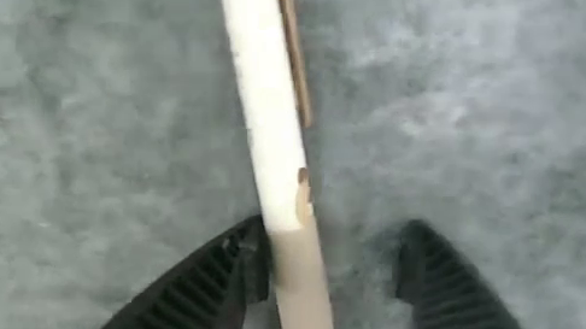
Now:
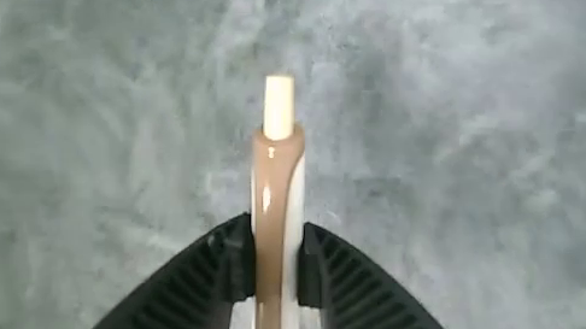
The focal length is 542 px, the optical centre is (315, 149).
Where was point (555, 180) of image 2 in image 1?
out of view
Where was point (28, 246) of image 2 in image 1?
out of view
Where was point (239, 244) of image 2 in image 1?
on the gripper
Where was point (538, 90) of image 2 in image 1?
out of view
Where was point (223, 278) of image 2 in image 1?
on the gripper
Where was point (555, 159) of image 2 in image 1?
out of view
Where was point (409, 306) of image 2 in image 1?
on the gripper
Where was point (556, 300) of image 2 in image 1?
out of view
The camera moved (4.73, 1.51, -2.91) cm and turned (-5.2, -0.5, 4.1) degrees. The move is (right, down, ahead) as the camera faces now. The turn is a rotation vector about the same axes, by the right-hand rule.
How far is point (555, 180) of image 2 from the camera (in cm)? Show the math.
In image 1: out of view, so can't triangulate
Depth ≈ 15.7 cm
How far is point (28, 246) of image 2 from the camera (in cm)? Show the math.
In image 1: out of view, so can't triangulate
Depth ≈ 16.3 cm
